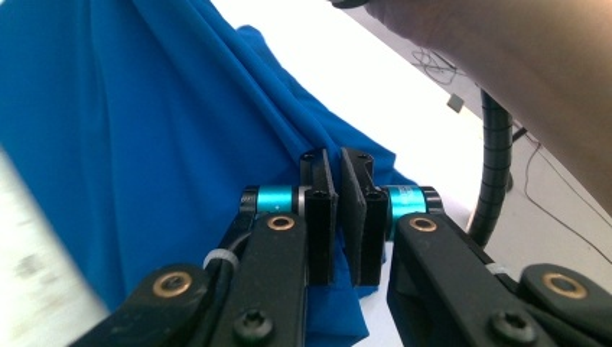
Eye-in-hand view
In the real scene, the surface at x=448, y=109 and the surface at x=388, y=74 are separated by 86 millimeters, point to point.
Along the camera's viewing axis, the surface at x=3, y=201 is 139 millimeters out.
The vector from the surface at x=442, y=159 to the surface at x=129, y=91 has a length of 272 millimeters.
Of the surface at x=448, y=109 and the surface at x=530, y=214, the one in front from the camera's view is the surface at x=448, y=109.
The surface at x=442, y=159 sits 308 millimeters from the camera.
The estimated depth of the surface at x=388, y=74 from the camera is 379 millimeters.
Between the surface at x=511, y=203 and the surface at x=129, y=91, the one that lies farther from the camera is the surface at x=511, y=203.
